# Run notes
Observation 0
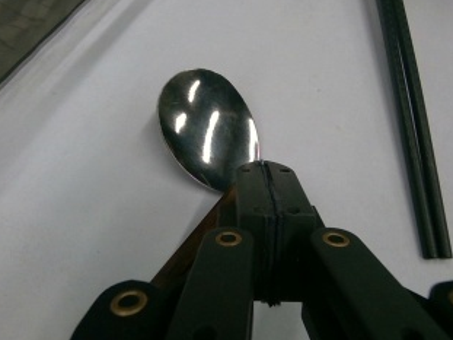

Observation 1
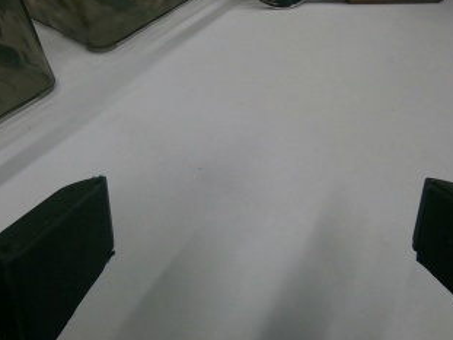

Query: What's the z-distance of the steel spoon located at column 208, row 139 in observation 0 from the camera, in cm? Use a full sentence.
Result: The steel spoon located at column 208, row 139 in observation 0 appears at a camera distance of 11.9 cm.
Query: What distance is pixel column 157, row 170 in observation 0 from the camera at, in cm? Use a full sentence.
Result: Pixel column 157, row 170 in observation 0 appears at a camera distance of 12.7 cm.
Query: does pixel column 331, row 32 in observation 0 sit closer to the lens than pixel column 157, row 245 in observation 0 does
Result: nope
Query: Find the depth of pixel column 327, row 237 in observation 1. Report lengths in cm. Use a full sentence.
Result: The camera is separated from pixel column 327, row 237 in observation 1 by 13.8 cm.
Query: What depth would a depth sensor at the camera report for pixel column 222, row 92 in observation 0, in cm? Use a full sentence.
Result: The camera is separated from pixel column 222, row 92 in observation 0 by 12.4 cm.
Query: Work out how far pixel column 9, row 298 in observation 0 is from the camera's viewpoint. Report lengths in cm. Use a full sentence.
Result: The distance between the lens and pixel column 9, row 298 in observation 0 is 10.6 cm.
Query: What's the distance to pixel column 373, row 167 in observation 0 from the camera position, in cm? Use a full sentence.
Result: Pixel column 373, row 167 in observation 0 appears at a camera distance of 12.9 cm.
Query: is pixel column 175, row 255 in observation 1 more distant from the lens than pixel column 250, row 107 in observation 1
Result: nope
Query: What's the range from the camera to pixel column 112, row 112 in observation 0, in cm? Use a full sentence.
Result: Pixel column 112, row 112 in observation 0 lies at roughly 13.9 cm from the camera.
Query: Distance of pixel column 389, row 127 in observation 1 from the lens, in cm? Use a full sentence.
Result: The camera sees pixel column 389, row 127 in observation 1 at a depth of 18.2 cm.
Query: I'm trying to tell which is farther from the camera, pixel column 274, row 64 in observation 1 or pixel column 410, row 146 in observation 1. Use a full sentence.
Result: Between pixel column 274, row 64 in observation 1 and pixel column 410, row 146 in observation 1, the one lying at greater depth is pixel column 274, row 64 in observation 1.
